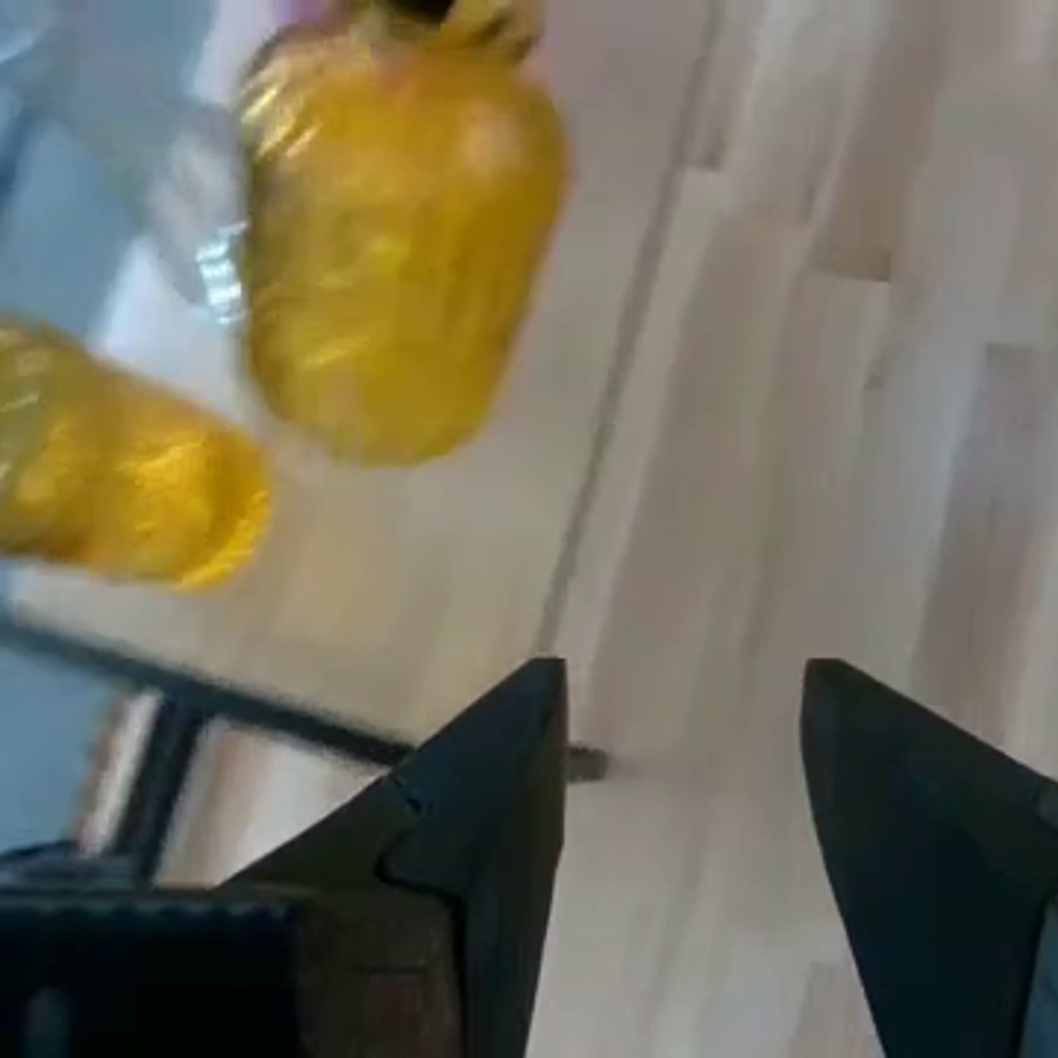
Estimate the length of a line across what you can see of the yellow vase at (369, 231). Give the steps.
True size ≈ 5.7 cm
Edge pixels: (247, 234), (550, 229)
Size in pixels = √((550 − 247)² + (234 − 229)²) = 303 px
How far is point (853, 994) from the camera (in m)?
0.387
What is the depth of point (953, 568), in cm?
41.0
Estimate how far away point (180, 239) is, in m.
0.290
